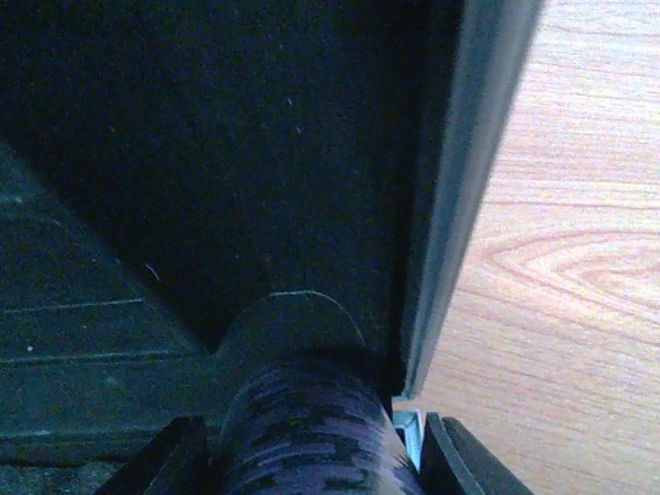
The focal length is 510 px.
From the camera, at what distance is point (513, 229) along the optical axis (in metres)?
0.208

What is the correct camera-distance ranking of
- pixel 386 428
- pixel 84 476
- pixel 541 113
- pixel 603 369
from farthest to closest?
pixel 541 113 → pixel 603 369 → pixel 84 476 → pixel 386 428

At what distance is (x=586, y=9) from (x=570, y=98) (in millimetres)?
78

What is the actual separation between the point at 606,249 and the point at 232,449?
173 mm

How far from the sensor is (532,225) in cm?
20.8

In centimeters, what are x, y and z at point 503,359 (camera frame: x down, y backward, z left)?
(3.8, -17.6, -5.9)

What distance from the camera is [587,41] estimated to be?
0.275 m

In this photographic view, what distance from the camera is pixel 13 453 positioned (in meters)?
0.147

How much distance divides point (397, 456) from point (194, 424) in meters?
0.033

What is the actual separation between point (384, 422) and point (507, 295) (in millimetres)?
116

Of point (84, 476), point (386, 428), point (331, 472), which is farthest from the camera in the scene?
point (84, 476)

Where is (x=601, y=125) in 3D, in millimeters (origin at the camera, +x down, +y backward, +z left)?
(-55, -237, -122)

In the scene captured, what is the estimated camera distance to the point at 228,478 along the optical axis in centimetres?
6.9

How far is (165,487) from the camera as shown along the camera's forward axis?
2.51 inches

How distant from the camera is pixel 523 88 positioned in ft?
0.844

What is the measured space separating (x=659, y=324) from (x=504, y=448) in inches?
2.81

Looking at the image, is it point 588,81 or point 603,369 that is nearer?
point 603,369

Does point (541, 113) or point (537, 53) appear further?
point (537, 53)

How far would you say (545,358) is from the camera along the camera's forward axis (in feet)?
0.572

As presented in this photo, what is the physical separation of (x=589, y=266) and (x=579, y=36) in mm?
149

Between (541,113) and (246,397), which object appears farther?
(541,113)

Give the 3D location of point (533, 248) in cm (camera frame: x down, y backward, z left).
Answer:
(0.0, -20.1, -7.8)

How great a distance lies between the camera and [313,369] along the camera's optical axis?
0.350 feet
